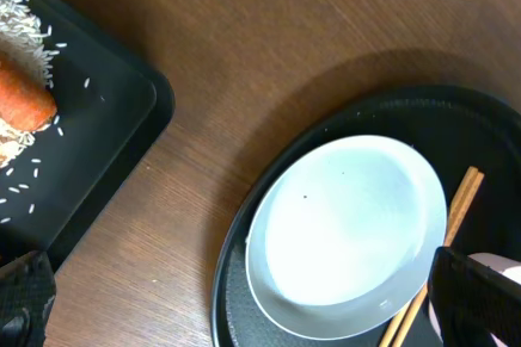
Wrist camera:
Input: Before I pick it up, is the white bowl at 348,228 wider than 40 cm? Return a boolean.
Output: false
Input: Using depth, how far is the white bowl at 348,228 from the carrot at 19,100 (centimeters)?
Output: 27.3
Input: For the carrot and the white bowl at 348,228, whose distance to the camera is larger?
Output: white bowl
